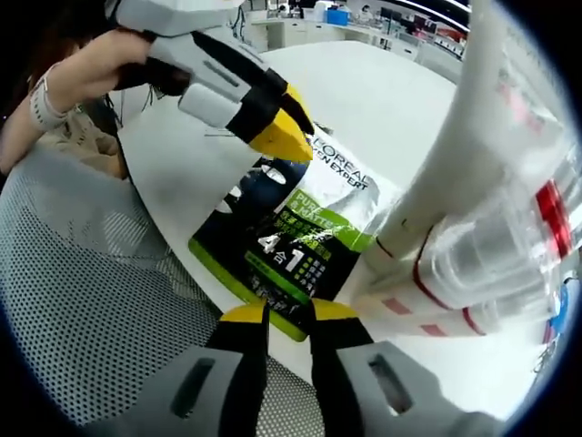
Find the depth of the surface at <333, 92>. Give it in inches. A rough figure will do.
10 inches or so.
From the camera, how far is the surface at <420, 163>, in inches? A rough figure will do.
Around 7 inches.
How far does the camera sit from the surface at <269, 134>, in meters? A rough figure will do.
Approximately 0.10 meters.
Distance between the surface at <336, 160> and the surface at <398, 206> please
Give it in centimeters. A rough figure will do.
Somewhere around 11 centimeters.
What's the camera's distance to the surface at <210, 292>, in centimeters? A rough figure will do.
It's roughly 12 centimeters from the lens.
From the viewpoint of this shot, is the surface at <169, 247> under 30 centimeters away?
yes
